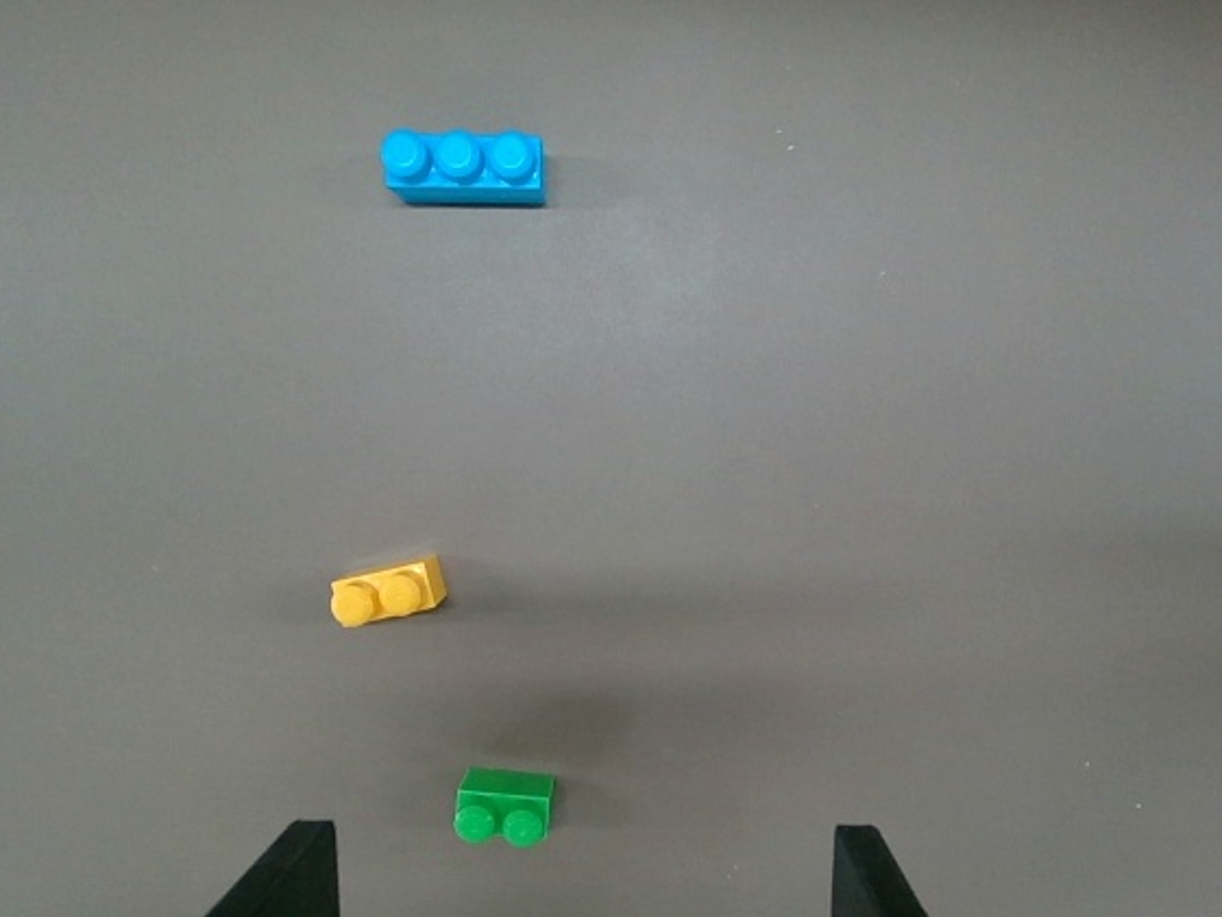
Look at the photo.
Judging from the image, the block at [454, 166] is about 94mm long.
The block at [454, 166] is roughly 45mm across.
